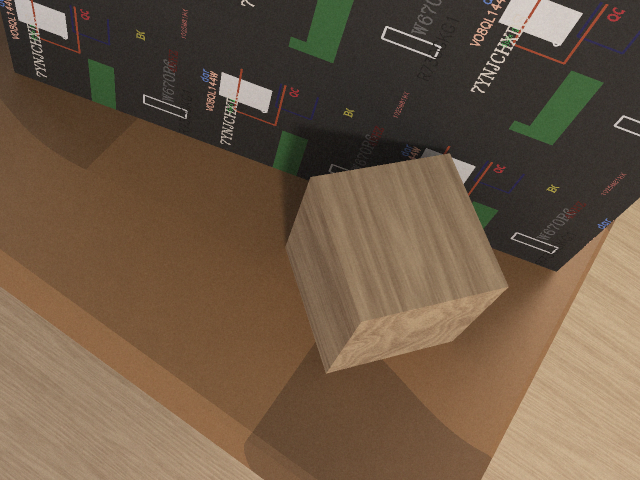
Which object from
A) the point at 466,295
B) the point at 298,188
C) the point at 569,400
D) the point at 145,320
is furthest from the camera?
the point at 569,400

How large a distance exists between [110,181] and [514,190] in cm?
11.8

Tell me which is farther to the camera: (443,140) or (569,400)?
(569,400)

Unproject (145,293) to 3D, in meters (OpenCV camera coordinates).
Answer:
(-0.049, 0.015, 0.216)

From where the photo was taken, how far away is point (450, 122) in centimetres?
20.1

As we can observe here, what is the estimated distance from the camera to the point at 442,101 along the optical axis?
7.69 inches

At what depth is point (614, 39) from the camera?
0.16 meters

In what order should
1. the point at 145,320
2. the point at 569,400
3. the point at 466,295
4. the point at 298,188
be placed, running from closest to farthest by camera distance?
the point at 466,295 < the point at 145,320 < the point at 298,188 < the point at 569,400

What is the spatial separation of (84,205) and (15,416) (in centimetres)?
69.3

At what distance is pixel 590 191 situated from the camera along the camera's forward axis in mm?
208

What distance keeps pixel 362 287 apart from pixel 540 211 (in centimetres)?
6.8

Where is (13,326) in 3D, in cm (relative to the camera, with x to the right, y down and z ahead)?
(-35.0, 9.9, 87.7)

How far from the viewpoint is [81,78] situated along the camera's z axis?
0.761 feet

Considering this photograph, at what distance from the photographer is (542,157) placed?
0.20m

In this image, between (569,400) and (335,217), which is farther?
(569,400)

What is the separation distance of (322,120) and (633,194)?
3.39 inches

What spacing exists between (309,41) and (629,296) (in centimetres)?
98.3

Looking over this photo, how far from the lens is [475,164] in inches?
8.37

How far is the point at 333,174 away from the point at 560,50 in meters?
0.06

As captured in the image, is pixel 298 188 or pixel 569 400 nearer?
pixel 298 188

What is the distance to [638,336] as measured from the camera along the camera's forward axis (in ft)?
3.41

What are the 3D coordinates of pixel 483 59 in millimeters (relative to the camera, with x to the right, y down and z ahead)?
(38, -42, 180)

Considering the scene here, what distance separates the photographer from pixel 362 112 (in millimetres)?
208
